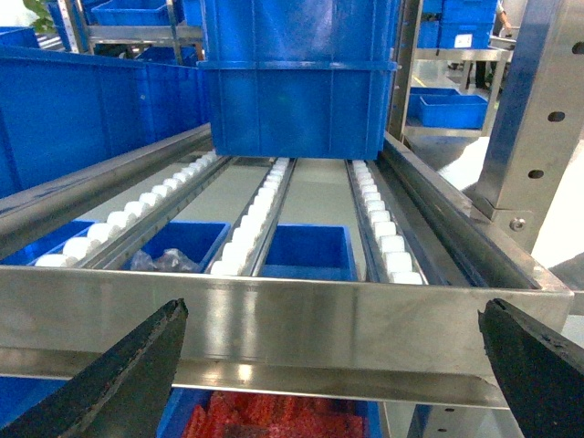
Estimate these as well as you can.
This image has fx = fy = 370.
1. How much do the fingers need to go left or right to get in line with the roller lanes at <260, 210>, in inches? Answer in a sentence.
That's 2.4 inches to the left.
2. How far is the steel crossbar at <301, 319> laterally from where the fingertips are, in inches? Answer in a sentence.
I'd say 0.3 inches to the left.
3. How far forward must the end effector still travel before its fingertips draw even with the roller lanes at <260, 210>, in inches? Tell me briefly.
About 12.9 inches, forward only.
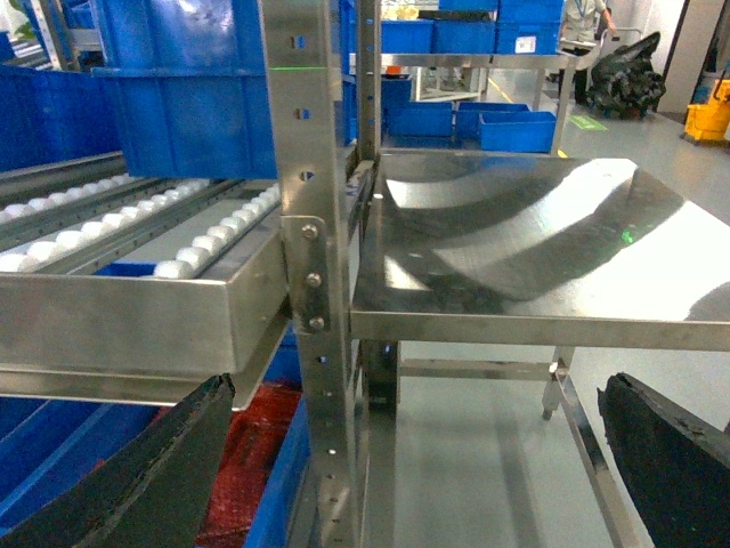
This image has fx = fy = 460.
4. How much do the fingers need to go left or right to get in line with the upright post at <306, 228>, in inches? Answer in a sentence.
That's 2.9 inches to the left.
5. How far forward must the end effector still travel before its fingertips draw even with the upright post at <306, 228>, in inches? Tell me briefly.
About 11.8 inches, forward only.
